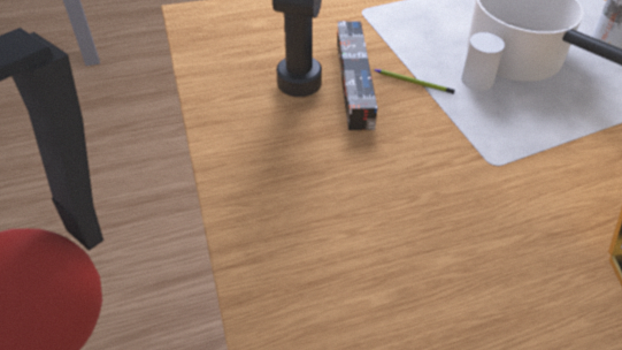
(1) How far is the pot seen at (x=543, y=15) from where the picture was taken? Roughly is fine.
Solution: I'd estimate 95 centimetres.
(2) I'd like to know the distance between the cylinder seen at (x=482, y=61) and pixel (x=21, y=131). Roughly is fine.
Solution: Around 184 centimetres.
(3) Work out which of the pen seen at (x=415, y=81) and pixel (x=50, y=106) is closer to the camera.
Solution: Pixel (x=50, y=106) is nearer.
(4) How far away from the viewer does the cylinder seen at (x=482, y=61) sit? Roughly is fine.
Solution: 83 centimetres from the camera.
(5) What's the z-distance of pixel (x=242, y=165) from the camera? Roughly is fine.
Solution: Maybe 77 centimetres.
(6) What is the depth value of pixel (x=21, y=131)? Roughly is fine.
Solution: The depth is 213 centimetres.
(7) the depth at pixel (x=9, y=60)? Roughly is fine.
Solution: About 24 centimetres from the camera.
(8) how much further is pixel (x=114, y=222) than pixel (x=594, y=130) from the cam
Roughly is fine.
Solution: 105 centimetres, approximately.
